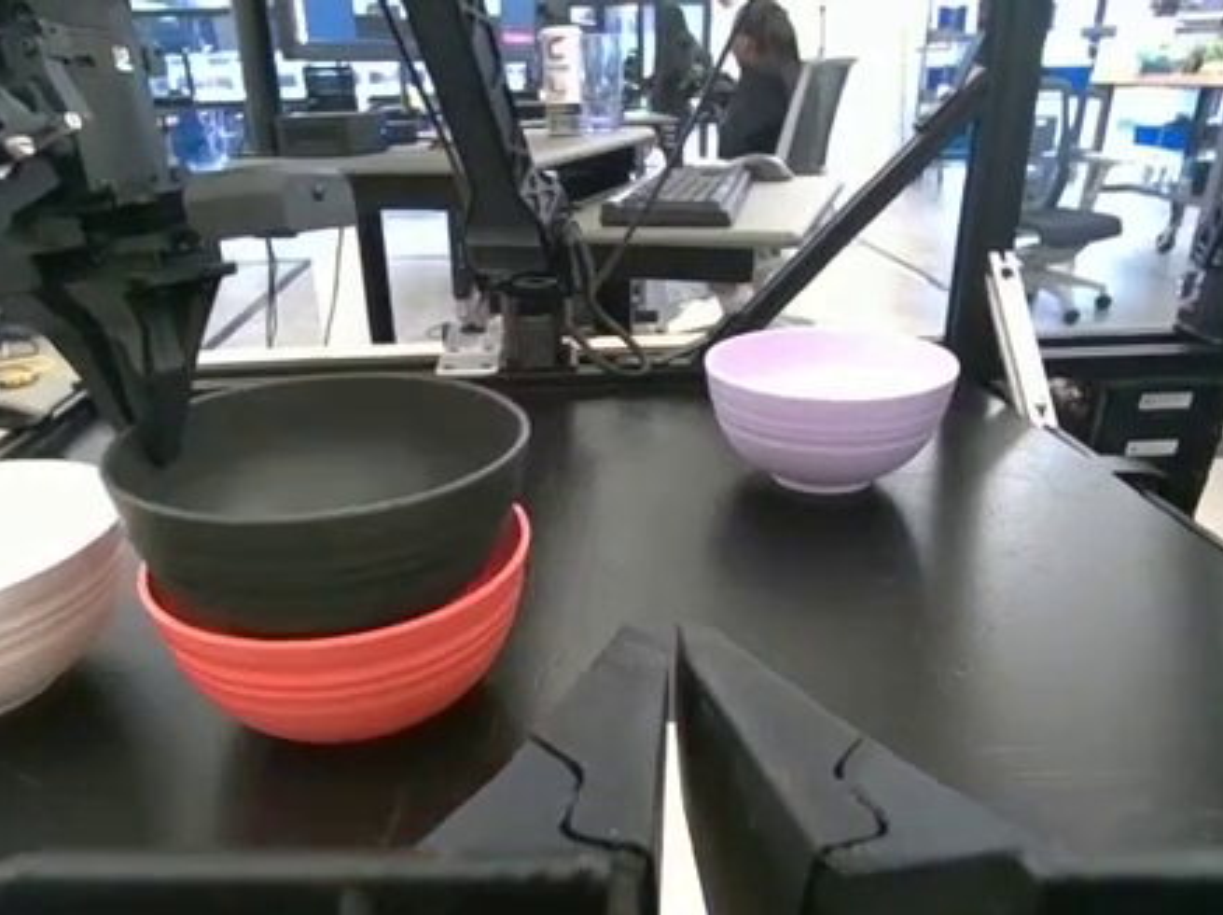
Query: Is the lavender bowl at (849, 376) farther from the camera than the black bowl at (314, 527), or is it the other way around?
Result: The more distant is the lavender bowl.
Query: The lavender bowl at (849, 376) less wide than 10 in? (Y/N)
Result: Y
